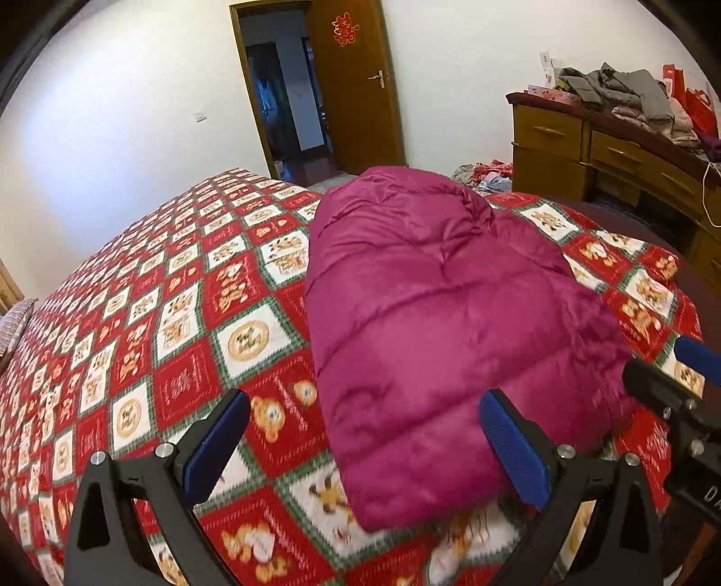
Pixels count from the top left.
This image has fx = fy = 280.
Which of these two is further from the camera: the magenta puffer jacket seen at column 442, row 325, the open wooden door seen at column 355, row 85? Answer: open wooden door
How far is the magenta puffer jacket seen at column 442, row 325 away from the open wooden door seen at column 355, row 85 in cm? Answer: 250.6
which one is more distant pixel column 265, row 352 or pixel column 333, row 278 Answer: pixel column 265, row 352
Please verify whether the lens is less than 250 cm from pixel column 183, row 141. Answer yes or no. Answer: Yes.
